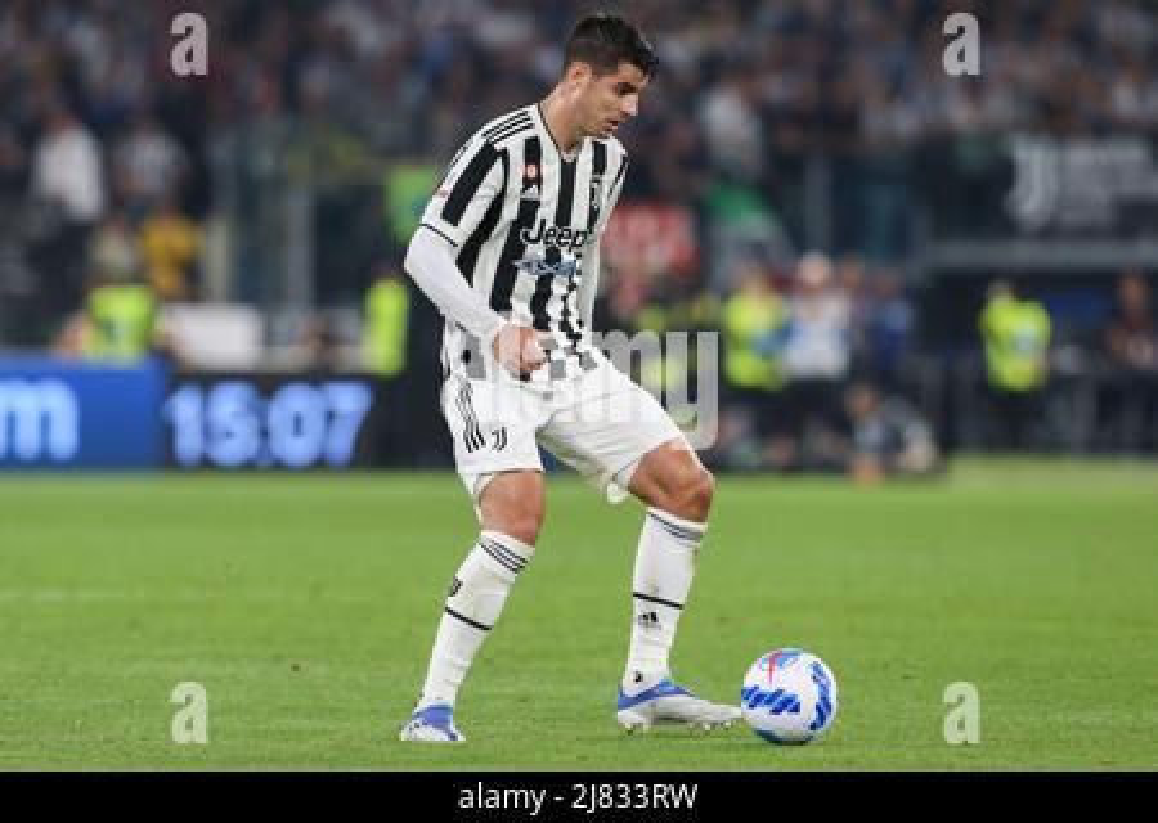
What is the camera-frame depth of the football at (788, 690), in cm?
913.3
